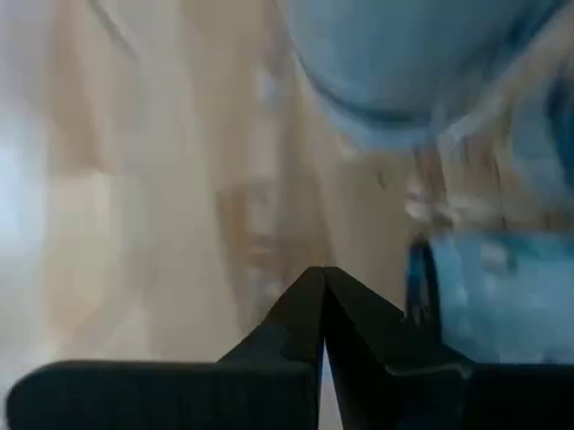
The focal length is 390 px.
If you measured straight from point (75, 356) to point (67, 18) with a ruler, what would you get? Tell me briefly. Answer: 14.1 centimeters
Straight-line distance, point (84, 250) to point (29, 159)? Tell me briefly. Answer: Around 4.6 centimeters.
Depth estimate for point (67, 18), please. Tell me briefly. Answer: About 15.7 centimeters from the camera.
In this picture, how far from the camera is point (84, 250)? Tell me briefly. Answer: Somewhere near 16.2 centimeters.
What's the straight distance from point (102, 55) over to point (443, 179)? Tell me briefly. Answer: Estimated: 14.0 centimeters.
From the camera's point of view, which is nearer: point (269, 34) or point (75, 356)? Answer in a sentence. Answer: Point (269, 34) is nearer the lens.
